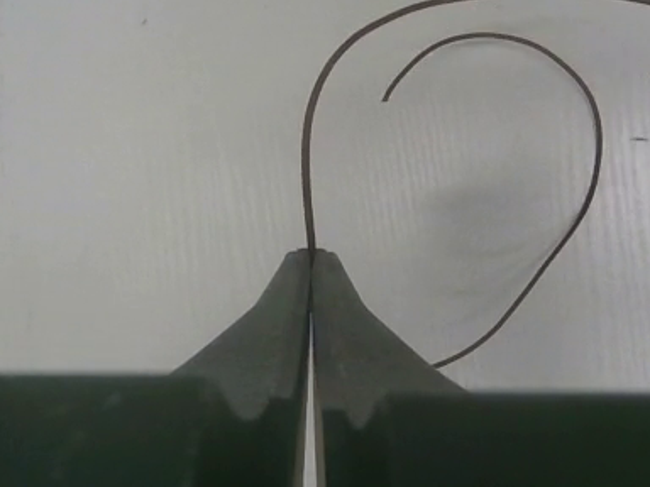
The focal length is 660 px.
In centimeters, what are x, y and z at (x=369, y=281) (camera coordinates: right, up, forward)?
(2.0, -1.5, 28.6)

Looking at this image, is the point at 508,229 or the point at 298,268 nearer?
the point at 298,268

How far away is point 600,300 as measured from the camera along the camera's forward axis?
262mm

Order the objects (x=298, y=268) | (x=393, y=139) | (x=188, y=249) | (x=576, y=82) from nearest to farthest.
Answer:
(x=298, y=268) → (x=576, y=82) → (x=393, y=139) → (x=188, y=249)

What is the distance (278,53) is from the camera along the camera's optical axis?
289mm

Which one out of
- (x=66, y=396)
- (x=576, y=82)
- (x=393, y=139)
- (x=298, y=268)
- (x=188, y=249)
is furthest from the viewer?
(x=188, y=249)

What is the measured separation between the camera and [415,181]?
27.8 centimetres

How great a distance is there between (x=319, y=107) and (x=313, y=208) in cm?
4.5

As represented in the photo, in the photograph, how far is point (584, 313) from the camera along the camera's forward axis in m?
0.264

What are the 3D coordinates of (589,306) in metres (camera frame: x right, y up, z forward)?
(0.105, -0.024, 0.263)

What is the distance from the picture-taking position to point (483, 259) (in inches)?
10.72

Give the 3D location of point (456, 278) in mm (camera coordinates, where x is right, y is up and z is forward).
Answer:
(55, -14, 276)

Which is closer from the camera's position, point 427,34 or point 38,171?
point 427,34

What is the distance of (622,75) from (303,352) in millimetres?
216

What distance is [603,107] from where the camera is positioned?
0.255m

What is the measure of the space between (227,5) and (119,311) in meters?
0.155

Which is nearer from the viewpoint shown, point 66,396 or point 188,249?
point 66,396

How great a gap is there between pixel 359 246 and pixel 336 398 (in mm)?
212

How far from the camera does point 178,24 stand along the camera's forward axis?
30.1 cm

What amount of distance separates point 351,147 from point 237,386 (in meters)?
0.215

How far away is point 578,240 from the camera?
0.262 meters

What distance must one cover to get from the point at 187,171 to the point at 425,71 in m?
0.118

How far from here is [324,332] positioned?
3.86 inches
